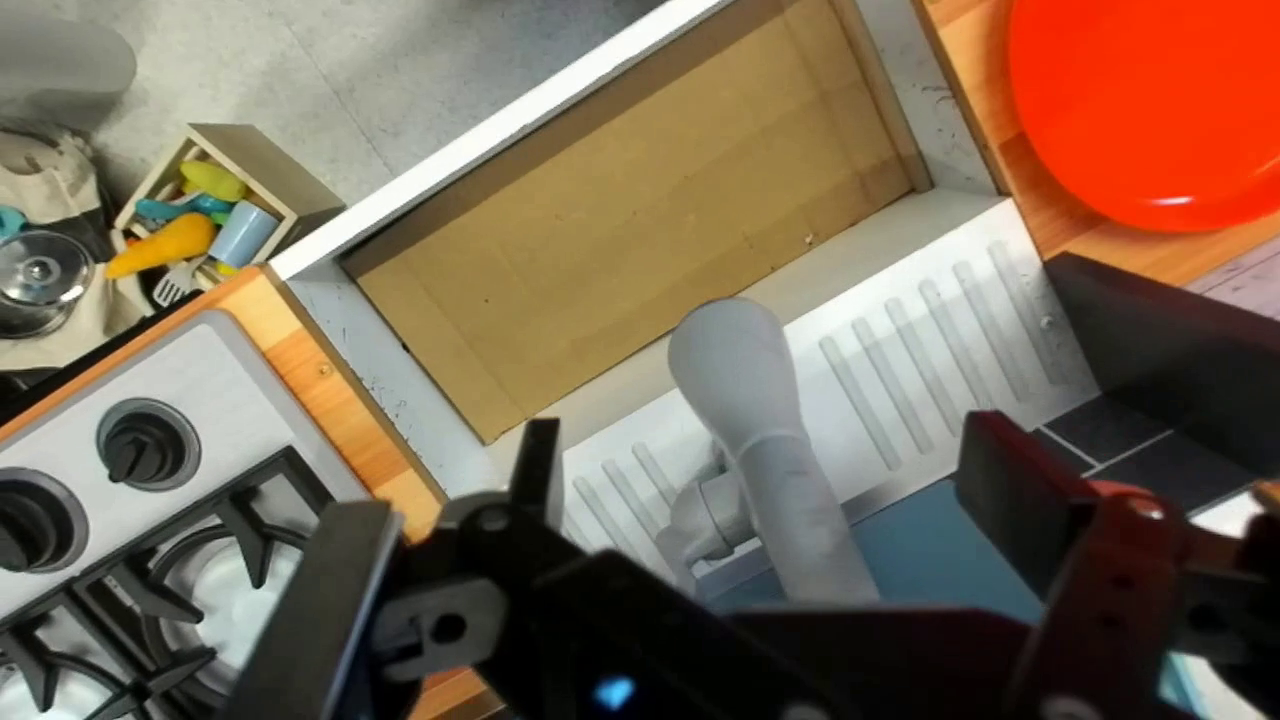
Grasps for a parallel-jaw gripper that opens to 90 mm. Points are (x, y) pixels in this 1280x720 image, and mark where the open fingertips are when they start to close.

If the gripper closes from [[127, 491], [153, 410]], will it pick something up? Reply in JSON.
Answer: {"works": true}

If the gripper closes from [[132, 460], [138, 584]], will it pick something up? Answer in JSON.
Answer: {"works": false, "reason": "finger_hits_object"}

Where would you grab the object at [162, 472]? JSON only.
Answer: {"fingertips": [[114, 498], [167, 408]]}

